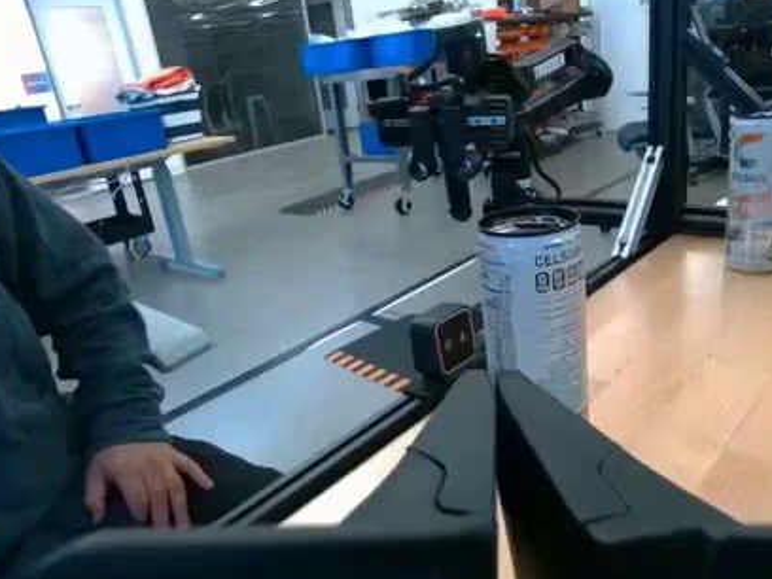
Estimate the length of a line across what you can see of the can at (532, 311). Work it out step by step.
Physical size ≈ 5.4 cm
Edges: (482, 312), (584, 310)
Size in the image = √((584 − 482)² + (312 − 310)²) = 102 px
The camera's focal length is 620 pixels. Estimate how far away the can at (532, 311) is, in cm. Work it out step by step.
Depth = focal length × physical size ÷ size in the image = 620 × 5.4 ÷ 102 = 32.8 cm
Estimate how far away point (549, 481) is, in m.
0.070
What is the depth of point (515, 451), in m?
0.086
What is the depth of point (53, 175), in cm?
229.9
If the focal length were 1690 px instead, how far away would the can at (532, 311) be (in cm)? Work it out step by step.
Depth = focal length × physical size ÷ size in the image = 1690 × 5.4 ÷ 102 = 89.5 cm
